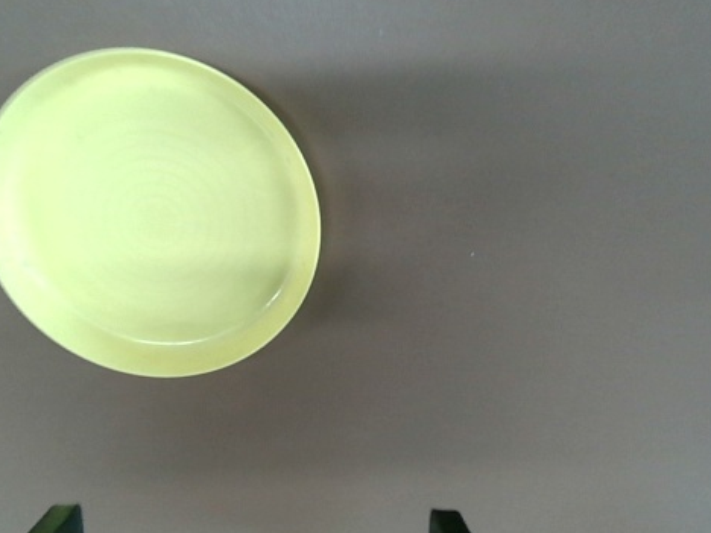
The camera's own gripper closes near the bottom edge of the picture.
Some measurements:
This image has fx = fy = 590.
<question>Alignment to the yellow plate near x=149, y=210, two components please: lateral and vertical. Use metres. Answer in JSON. Use signs: + is left and down.</question>
<answer>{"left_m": 0.072, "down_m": -0.095}</answer>
<question>What distance separates the yellow plate from the camera? Use metres. Answer in JSON.</question>
<answer>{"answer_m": 0.332}</answer>
